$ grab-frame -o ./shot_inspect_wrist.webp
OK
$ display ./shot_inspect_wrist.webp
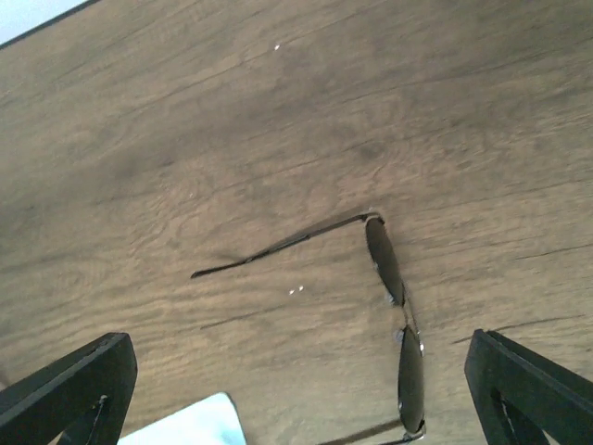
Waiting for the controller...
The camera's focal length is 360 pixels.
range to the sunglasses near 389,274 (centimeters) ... 22.8
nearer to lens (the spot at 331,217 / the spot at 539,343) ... spot at 539,343
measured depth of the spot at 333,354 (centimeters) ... 26.3
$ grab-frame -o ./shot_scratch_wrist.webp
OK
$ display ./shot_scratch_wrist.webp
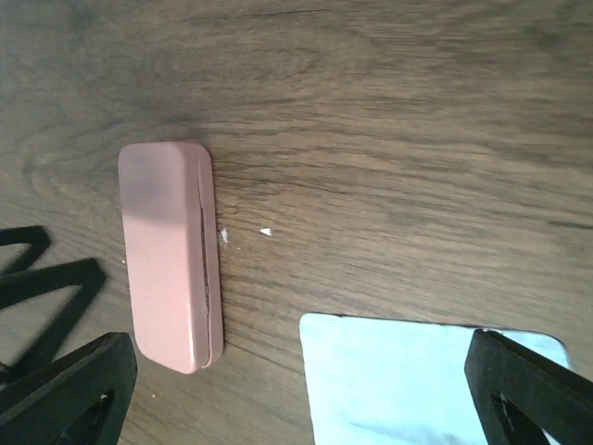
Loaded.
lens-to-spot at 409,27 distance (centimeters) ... 17.5
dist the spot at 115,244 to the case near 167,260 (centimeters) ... 11.1
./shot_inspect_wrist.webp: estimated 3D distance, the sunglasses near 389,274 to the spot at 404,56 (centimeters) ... 19.1
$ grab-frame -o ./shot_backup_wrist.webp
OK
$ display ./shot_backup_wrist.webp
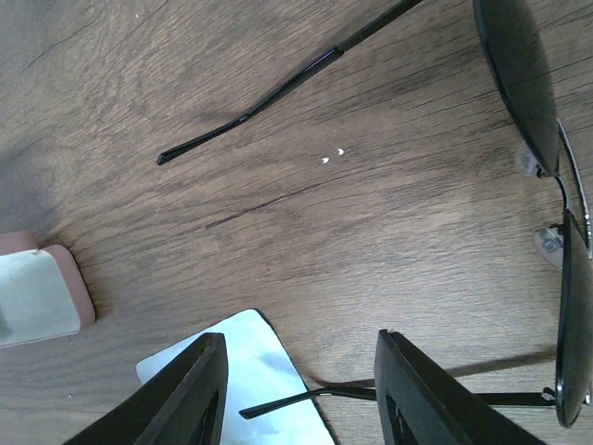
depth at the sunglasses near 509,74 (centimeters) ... 8.0
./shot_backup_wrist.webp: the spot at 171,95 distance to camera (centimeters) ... 19.2
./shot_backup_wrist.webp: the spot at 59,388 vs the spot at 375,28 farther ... spot at 59,388
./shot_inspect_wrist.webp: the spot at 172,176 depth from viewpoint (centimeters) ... 34.1
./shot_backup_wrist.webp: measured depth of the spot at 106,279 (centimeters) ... 26.1
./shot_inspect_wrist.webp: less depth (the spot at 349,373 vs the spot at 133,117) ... spot at 349,373
